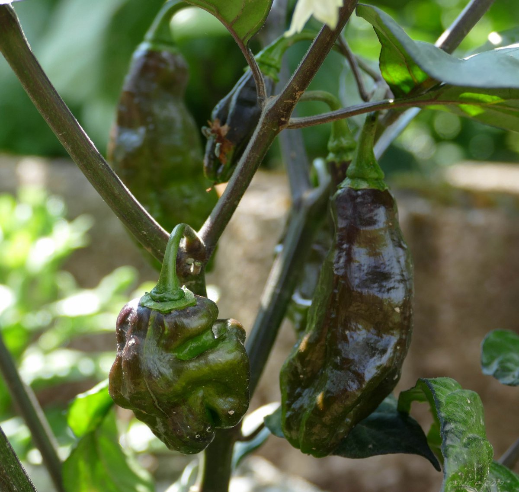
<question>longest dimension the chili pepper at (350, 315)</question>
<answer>Looks like 9.4 cm.</answer>
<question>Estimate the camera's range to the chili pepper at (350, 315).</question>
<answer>Its depth is about 24.4 cm.</answer>
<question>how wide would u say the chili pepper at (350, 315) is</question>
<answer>2.8 cm wide.</answer>
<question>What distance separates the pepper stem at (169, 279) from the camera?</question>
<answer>Close to 22.0 cm.</answer>
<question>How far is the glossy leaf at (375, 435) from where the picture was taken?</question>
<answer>Around 26.0 cm.</answer>
